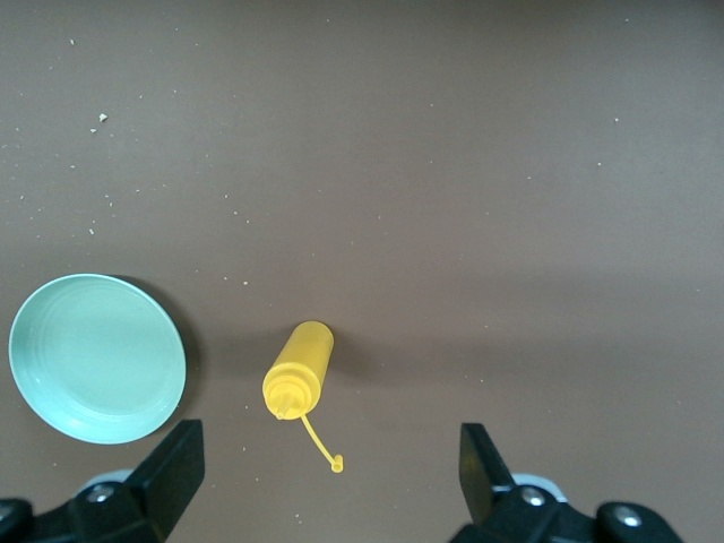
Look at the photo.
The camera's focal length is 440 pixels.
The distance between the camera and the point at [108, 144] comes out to 461 millimeters.
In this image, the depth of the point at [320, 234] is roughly 470 millimeters.
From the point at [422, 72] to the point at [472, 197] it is 135 millimeters.
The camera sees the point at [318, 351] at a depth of 404 millimeters.
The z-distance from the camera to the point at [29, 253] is 487 millimeters.
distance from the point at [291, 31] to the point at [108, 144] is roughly 227 millimeters
